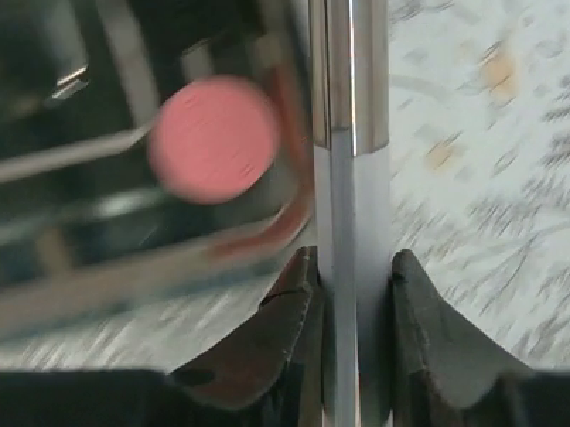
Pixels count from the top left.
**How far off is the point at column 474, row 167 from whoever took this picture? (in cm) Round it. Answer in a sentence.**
The depth is 25cm.

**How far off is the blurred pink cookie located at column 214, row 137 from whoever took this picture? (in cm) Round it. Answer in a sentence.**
The depth is 24cm.

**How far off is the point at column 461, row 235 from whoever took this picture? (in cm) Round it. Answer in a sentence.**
The depth is 26cm.

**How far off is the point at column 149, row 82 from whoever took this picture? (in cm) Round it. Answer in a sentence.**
The depth is 24cm.

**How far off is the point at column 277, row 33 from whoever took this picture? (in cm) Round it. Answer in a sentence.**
The depth is 23cm.

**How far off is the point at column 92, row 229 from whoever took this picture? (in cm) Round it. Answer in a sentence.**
The depth is 25cm.

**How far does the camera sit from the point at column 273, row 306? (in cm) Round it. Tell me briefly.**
Looks like 11cm.

